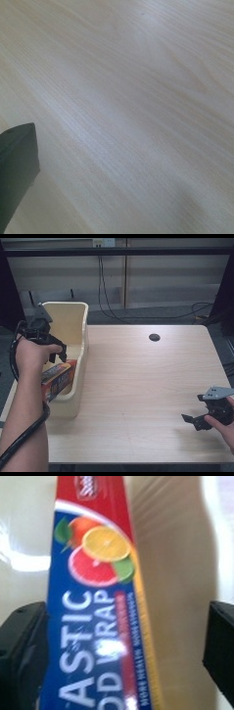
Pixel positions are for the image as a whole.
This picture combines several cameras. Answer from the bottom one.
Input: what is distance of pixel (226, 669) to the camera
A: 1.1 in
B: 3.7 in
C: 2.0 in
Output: B
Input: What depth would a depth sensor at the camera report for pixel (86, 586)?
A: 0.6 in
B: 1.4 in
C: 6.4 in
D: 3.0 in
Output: C
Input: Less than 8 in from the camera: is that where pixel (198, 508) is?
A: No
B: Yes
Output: B
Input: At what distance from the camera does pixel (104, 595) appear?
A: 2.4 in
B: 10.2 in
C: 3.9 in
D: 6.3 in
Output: D
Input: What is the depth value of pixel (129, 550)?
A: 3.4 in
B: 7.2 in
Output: B
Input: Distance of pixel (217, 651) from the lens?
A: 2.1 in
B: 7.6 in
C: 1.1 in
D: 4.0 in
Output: D
